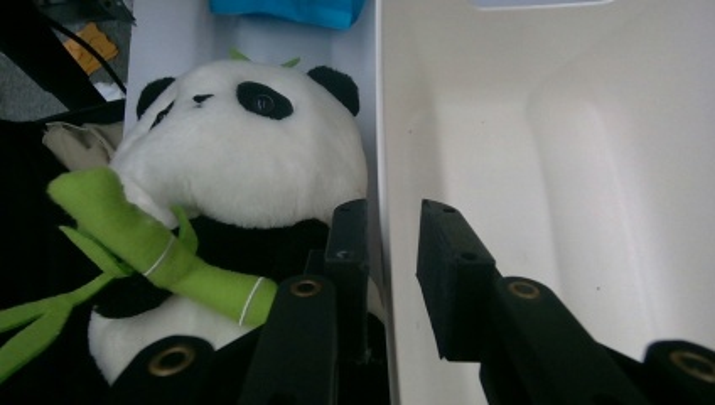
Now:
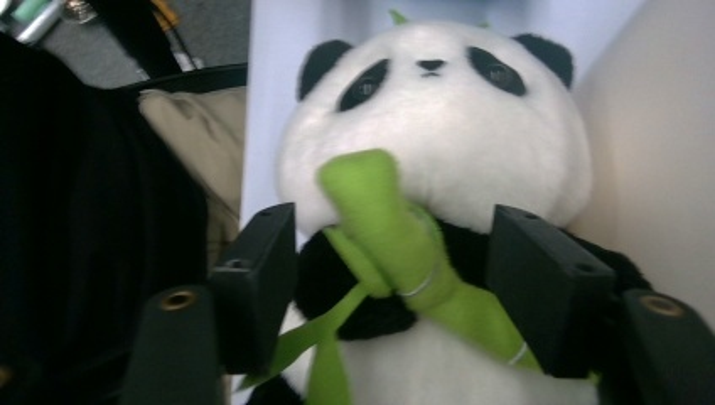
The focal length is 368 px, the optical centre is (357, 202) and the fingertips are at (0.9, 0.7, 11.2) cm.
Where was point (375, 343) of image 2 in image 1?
[146, 319]
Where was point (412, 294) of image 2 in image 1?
[148, 274]
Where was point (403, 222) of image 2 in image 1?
[119, 218]
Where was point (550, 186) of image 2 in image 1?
[299, 187]
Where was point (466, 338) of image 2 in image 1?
[208, 306]
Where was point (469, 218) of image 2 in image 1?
[229, 216]
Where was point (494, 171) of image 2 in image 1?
[239, 178]
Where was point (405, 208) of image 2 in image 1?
[128, 209]
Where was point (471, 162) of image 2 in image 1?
[216, 172]
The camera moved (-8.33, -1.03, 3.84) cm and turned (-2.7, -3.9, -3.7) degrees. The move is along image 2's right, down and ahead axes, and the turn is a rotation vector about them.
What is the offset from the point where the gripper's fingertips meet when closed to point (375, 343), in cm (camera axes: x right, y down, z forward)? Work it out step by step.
Match in image 1: (146, 319)
Lens distortion: small
Without the rotation = (146, 319) rotated by (2.7, 3.9, 3.7) degrees = (174, 284)
Disparity in x = 174 - 375 = -201 px
Pixels from centre = 174 - 357 = -183 px
Depth = (focal length * move right - pixels from centre * move ahead) / disparity = (368 * (-8.33) - (-183) * 3.84) / (-201) = (-3065.44 - (-702.72)) / (-201) = -2362.72 / (-201) = 11.8 cm
Right of the camera = (x - centre x) * depth / focal length = (375 - 357) * 11.8 / 368 = 0.6 cm
Down from the camera = (y - centre y) * depth / focal length = (343 - 202) * 11.8 / 368 = 4.5 cm
From the fingertips = (right, down, depth) - fingertips = (0.6, 4.5, 11.8) - (0.9, 0.7, 11.2) = (-0.3, 3.8, 0.6) cm
If I closed now, would that point be between the fingertips? no
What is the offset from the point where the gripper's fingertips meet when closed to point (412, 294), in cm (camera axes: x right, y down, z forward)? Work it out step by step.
Match in image 1: (148, 274)
Lens distortion: small
Without the rotation = (148, 274) rotated by (2.7, 3.9, 3.7) degrees = (178, 242)
Disparity in x = 178 - 412 = -234 px
Pixels from centre = 178 - 357 = -179 px
Depth = (focal length * move right - pixels from centre * move ahead) / disparity = (368 * (-8.33) - (-179) * 3.84) / (-234) = (-3065.44 - (-687.36)) / (-234) = -2378.08 / (-234) = 10.2 cm
Right of the camera = (x - centre x) * depth / focal length = (412 - 357) * 10.2 / 368 = 1.5 cm
Down from the camera = (y - centre y) * depth / focal length = (294 - 202) * 10.2 / 368 = 2.5 cm
From the fingertips = (right, down, depth) - fingertips = (1.5, 2.5, 10.2) - (0.9, 0.7, 11.2) = (0.6, 1.8, -1.0) cm
If I closed now, would that point be between the fingertips? maybe
